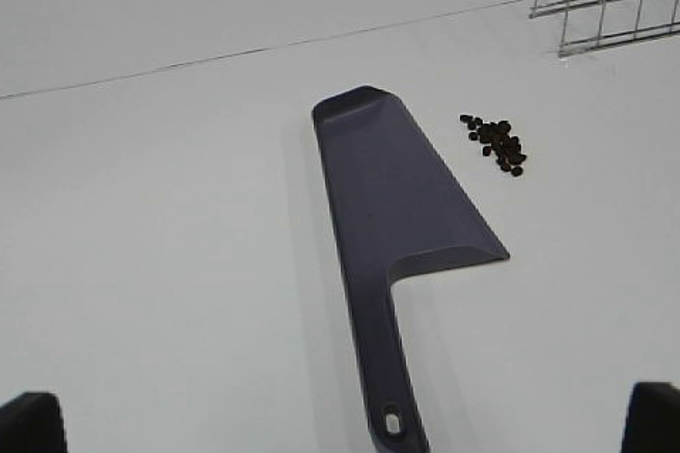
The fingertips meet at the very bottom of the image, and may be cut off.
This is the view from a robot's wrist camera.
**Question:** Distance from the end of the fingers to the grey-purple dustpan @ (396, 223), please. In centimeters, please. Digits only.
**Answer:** 40.6

